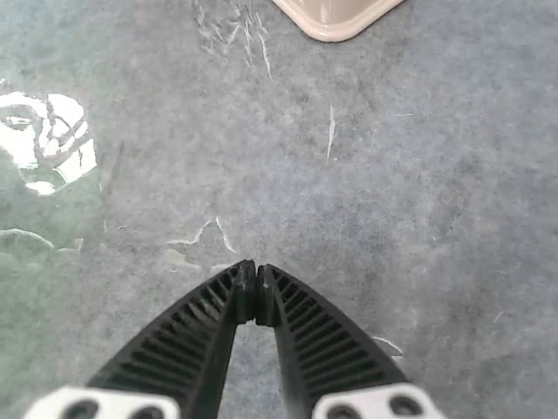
Question: How far into the scene is pixel (377,137), counting from the camera? A rough figure will do.
Answer: around 171 mm

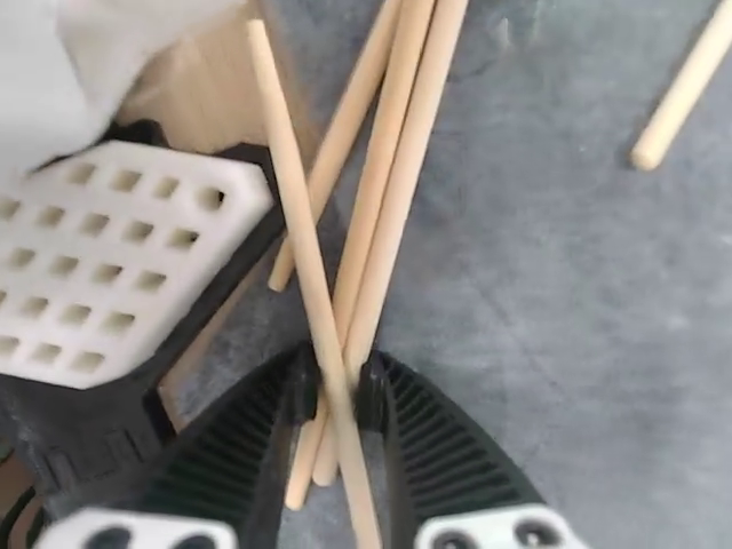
Question: How far into the scene is pixel (439,64), counting from the camera? A rough figure will do.
Answer: around 107 mm

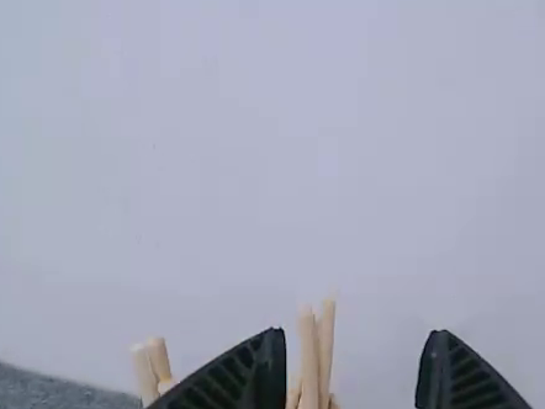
Question: How far into the scene is pixel (176,219), counting from the camera? A rough figure will do.
Answer: around 336 mm

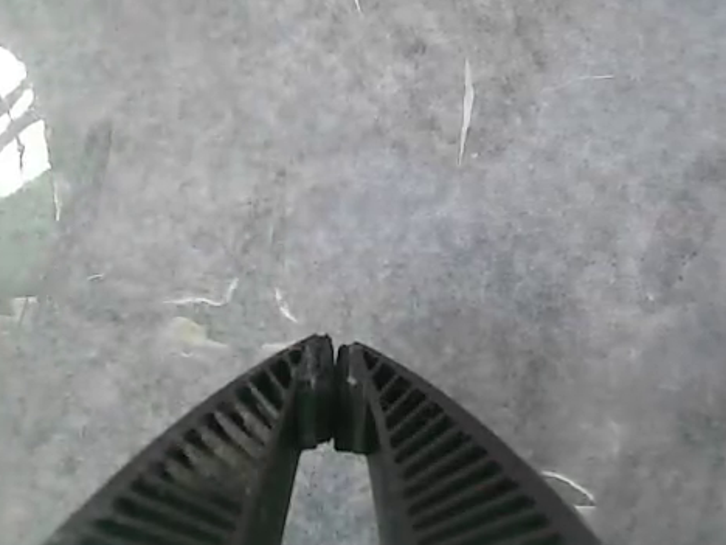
Question: How far into the scene is pixel (340,211), counting from the camera? A rough figure will do.
Answer: around 169 mm

